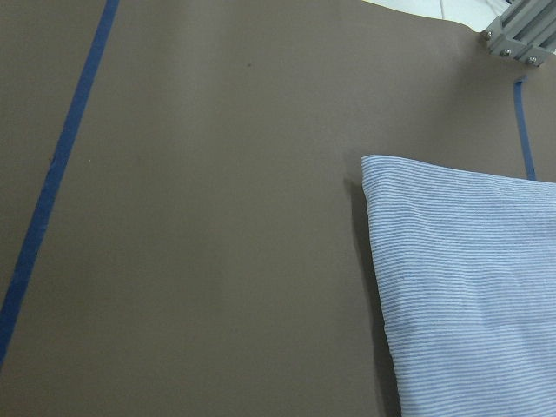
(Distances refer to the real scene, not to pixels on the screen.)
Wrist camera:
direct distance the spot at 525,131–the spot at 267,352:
33.3cm
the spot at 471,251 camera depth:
33.1cm
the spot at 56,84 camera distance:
29.6cm
